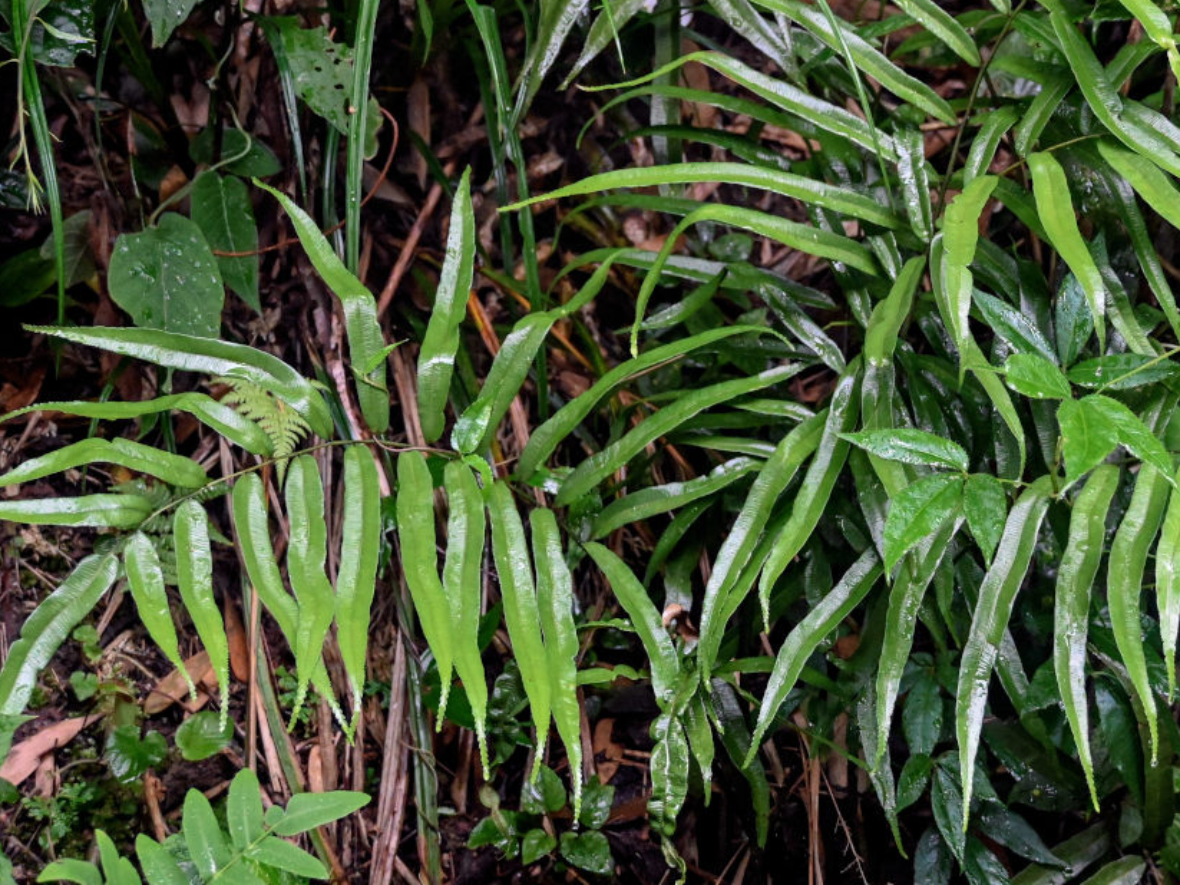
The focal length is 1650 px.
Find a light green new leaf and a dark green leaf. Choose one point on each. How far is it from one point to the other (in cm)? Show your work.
Light green new leaf: pixel (1078, 607), depth ≈ 78.4 cm
Dark green leaf: pixel (168, 278), depth ≈ 90.6 cm
Offset in the image plane ≈ 50.5 cm
Depth offset = 90.6 - 78.4 = 12.2 cm
Distance = sqrt(offset in the image plane^2 + depth offset^2) = sqrt(50.5^2 + 12.2^2) = 52.0 cm
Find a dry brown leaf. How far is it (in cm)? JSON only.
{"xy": [37, 752], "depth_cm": 96.1}
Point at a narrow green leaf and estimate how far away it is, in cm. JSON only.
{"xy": [730, 177], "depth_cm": 83.3}
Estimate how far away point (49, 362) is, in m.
1.032
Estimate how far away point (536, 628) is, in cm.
78.6
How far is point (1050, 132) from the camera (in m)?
0.900
